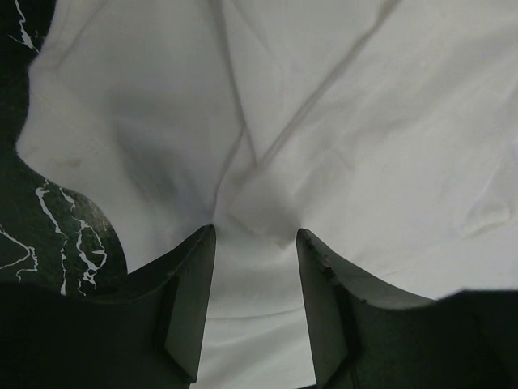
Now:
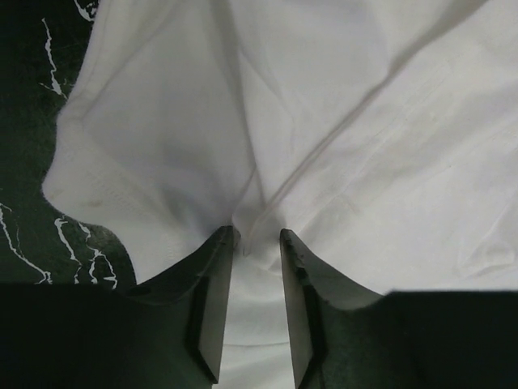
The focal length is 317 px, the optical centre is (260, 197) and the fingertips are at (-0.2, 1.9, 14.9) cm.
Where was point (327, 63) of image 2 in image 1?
[314, 8]
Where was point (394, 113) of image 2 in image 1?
[385, 62]
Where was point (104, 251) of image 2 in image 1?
[91, 223]
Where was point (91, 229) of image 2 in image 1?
[75, 198]
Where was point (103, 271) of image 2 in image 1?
[91, 245]
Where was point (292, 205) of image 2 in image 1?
[285, 163]
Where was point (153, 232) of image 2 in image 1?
[139, 198]
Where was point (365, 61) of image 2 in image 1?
[353, 7]
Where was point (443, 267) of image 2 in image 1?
[440, 227]
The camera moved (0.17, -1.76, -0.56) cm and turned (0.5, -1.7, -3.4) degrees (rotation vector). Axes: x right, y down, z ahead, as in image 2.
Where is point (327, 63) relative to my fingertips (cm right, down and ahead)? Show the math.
Same point in image 1: (314, 8)
Lens distortion: small
Corrected for the turn = (314, 8) rotated by (-0.5, 1.7, 3.4) degrees = (334, 14)
Disparity in y = 14 - 63 = -49 px
Pixels from centre = 14 - 197 = -183 px
Depth = (focal length * move down - pixels from centre * move ahead) / disparity = (317 * (-1.76) - (-183) * (-0.56)) / (-49) = (-557.92 - 102.48) / (-49) = -660.4 / (-49) = 13.5 cm
Right of the camera = (x - centre x) * depth / focal length = (327 - 260) * 13.5 / 317 = 2.9 cm
Down from the camera = (y - centre y) * depth / focal length = (63 - 197) * 13.5 / 317 = -5.7 cm
From the fingertips = (right, down, depth) - fingertips = (2.9, -5.7, 13.5) - (-0.2, 1.9, 14.9) = (3.1, -7.6, -1.4) cm
Between the fingers? no
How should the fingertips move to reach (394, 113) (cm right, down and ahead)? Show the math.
Same point in image 1: (385, 62)
Lens distortion: small
Corrected for the turn = (385, 62) rotated by (-0.5, 1.7, 3.4) degrees = (403, 72)
Disparity in y = 72 - 113 = -41 px
Pixels from centre = 72 - 197 = -125 px
Depth = (focal length * move down - pixels from centre * move ahead) / disparity = (317 * (-1.76) - (-125) * (-0.56)) / (-41) = (-557.92 - 70) / (-41) = -627.92 / (-41) = 15.3 cm
Right of the camera = (x - centre x) * depth / focal length = (394 - 260) * 15.3 / 317 = 6.5 cm
Down from the camera = (y - centre y) * depth / focal length = (113 - 197) * 15.3 / 317 = -4.1 cm
From the fingertips = (right, down, depth) - fingertips = (6.5, -4.1, 15.3) - (-0.2, 1.9, 14.9) = (6.7, -6.0, 0.4) cm
Between the fingers? no
